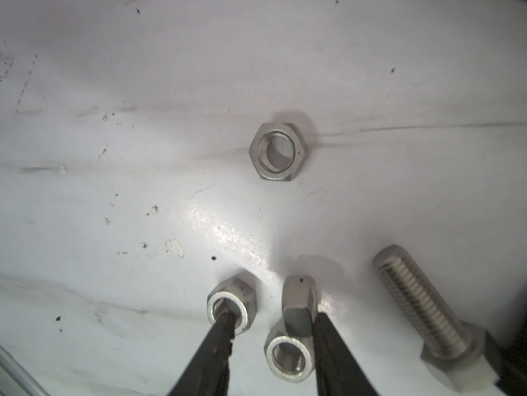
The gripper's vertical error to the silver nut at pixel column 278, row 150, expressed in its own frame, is 5 cm up.
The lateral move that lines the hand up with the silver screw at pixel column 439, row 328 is 6 cm to the right.
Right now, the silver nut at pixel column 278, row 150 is 7 cm from the gripper tips.
